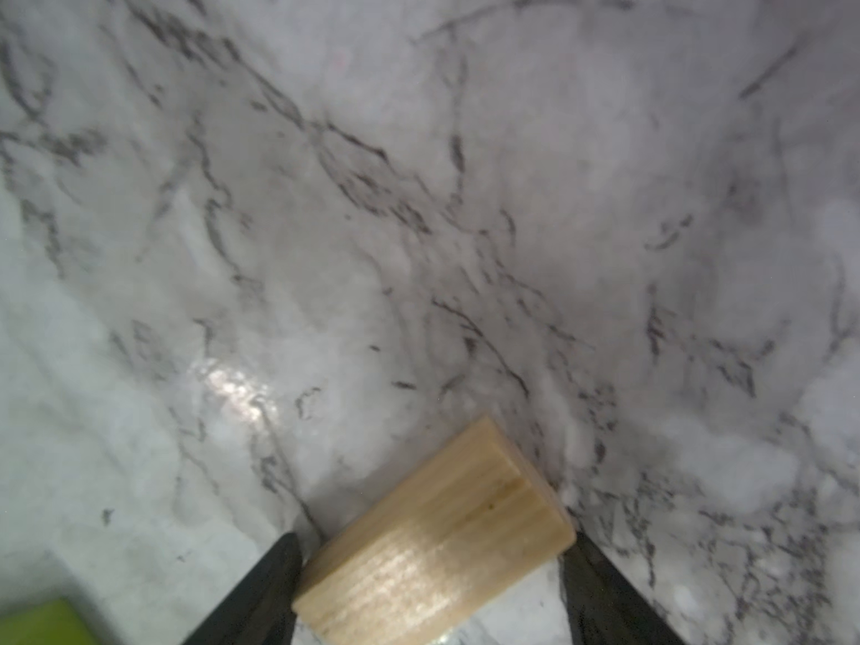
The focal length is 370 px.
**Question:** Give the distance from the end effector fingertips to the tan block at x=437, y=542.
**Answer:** 1.9 cm

